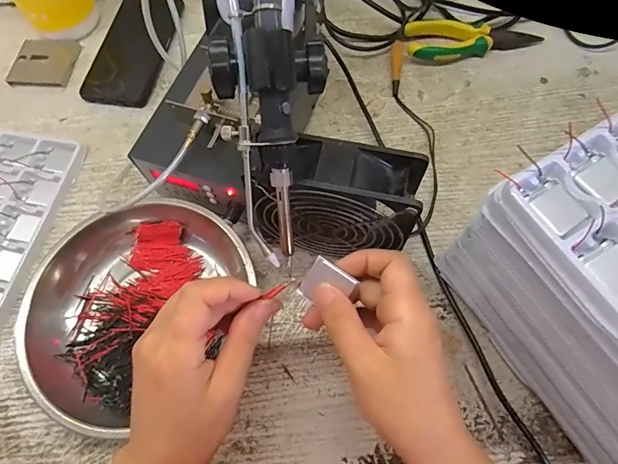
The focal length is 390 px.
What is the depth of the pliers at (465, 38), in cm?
43.9
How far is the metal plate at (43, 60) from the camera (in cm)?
45.7
